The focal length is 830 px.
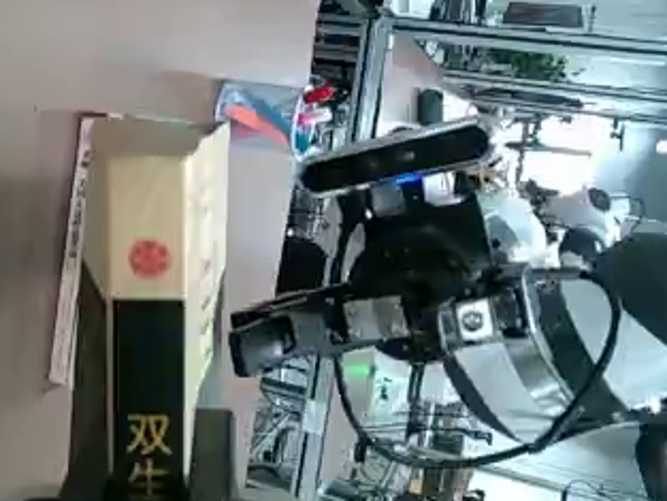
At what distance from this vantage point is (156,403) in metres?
0.116

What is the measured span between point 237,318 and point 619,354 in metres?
0.208

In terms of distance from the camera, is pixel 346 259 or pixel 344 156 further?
pixel 346 259

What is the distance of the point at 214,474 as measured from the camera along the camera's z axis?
126 millimetres

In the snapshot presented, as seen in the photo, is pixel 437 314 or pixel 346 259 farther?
pixel 346 259

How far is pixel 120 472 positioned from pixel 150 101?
27.40 inches

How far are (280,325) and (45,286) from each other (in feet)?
0.932

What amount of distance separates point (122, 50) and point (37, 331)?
255 millimetres

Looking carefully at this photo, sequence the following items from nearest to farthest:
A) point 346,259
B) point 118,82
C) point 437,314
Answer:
1. point 437,314
2. point 346,259
3. point 118,82

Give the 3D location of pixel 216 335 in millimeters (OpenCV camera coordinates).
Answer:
(-24, 17, 166)

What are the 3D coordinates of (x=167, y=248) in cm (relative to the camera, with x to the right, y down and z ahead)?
(-2.3, 0.0, 11.3)

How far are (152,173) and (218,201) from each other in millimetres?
49

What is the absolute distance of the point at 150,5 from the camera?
2.425 feet

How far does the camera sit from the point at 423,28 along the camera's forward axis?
1.963m

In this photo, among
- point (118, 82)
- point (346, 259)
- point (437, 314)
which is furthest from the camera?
point (118, 82)

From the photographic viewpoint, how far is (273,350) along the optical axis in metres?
0.465

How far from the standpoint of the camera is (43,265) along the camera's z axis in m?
0.647

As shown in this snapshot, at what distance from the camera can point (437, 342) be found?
44.5 cm

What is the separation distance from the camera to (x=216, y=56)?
923 millimetres

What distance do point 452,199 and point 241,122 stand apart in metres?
0.533

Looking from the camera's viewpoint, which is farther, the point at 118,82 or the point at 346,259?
the point at 118,82

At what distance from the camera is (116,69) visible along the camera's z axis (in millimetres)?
699

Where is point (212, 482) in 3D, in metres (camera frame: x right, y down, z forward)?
(-0.018, 0.034, 0.123)
